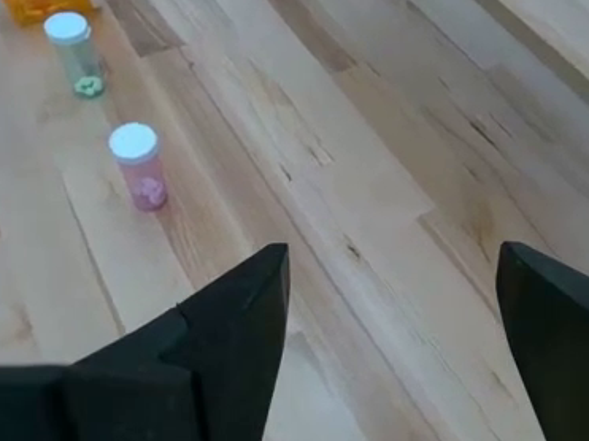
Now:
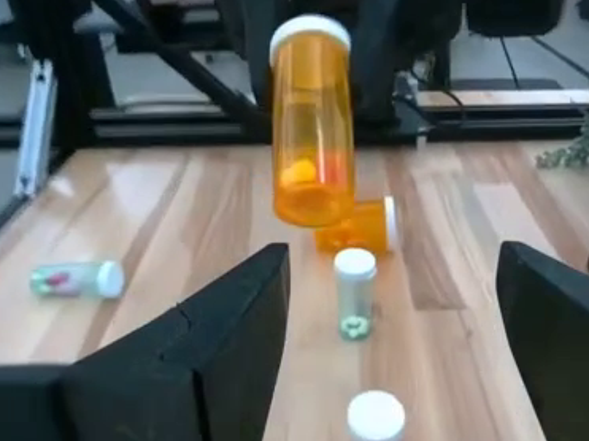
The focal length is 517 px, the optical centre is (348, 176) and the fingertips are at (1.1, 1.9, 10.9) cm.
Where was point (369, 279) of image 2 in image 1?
[85, 40]
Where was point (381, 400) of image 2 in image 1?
[133, 129]
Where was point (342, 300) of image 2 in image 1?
[67, 66]
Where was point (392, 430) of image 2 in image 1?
[149, 146]
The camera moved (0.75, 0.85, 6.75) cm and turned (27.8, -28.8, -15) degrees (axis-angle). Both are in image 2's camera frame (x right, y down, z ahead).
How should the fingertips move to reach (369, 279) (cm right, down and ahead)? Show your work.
Same point in image 1: (85, 40)
Lens distortion: small
With the camera's turn undone = (85, 40) rotated by (-27.8, 28.8, 15) degrees = (375, 275)
Disparity in x = 375 - 369 = 6 px, too small to triangulate
Depth by eye: about 33.3 cm
Right of the camera = (x - centre x) * depth / focal length = (369 - 348) * 33.3 / 517 = 1.4 cm
Down from the camera = (y - centre y) * depth / focal length = (279 - 176) * 33.3 / 517 = 6.6 cm
From the fingertips = (right, down, depth) - fingertips = (1.4, 6.6, 33.3) - (1.1, 1.9, 10.9) = (0.3, 4.7, 22.4) cm
Is that point where the fingertips would close? no
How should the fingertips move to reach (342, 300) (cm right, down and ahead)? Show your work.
Same point in image 1: (67, 66)
Lens distortion: small, but the point shifts too little to triangulate reliably
Depth by eye: about 34.9 cm
Right of the camera = (x - centre x) * depth / focal length = (342 - 348) * 34.9 / 517 = -0.4 cm
Down from the camera = (y - centre y) * depth / focal length = (300 - 176) * 34.9 / 517 = 8.4 cm
From the fingertips = (right, down, depth) - fingertips = (-0.4, 8.4, 34.9) - (1.1, 1.9, 10.9) = (-1.5, 6.5, 24.0) cm
Is that point where the fingertips would close? no
